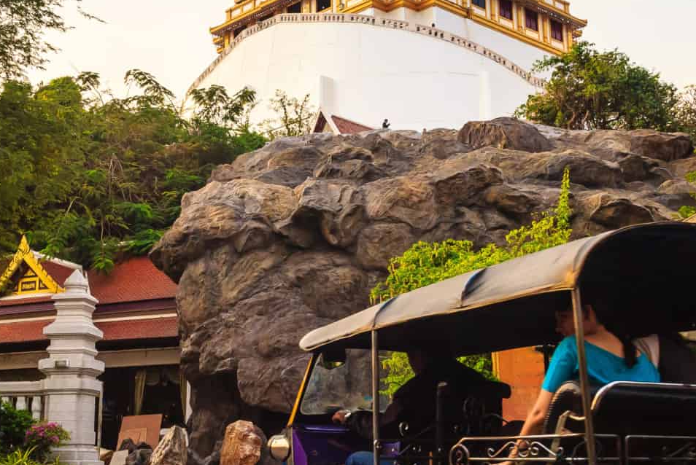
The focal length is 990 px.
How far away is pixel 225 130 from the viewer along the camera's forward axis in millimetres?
38703

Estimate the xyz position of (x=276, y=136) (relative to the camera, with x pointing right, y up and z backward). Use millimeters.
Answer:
(-3336, 4441, -45781)

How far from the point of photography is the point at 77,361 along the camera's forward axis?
665 inches

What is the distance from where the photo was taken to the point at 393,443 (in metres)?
5.67

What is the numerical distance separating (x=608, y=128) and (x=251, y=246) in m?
17.0

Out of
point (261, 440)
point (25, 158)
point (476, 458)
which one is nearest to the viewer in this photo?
point (476, 458)

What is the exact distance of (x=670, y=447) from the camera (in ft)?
14.5

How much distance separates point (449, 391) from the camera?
515 cm

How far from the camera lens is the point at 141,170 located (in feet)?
118

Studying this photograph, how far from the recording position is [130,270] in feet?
96.9

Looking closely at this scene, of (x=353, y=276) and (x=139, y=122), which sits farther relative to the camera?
(x=139, y=122)

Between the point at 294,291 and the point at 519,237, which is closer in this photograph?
the point at 519,237

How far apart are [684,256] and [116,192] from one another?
3072 cm

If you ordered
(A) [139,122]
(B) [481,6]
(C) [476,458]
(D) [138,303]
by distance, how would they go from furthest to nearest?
1. (B) [481,6]
2. (A) [139,122]
3. (D) [138,303]
4. (C) [476,458]

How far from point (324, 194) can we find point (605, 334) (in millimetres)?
20015

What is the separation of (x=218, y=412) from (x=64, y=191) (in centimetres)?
762

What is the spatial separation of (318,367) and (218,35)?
61.3 meters

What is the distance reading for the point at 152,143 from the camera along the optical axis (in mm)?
37103

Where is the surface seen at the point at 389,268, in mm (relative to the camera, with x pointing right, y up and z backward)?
(866, -765, -21369)

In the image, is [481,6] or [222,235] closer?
[222,235]

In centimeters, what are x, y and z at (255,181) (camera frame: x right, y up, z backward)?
(-242, 135, -2584)

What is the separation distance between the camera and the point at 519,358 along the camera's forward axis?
11725mm

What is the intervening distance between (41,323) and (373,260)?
30.6 feet
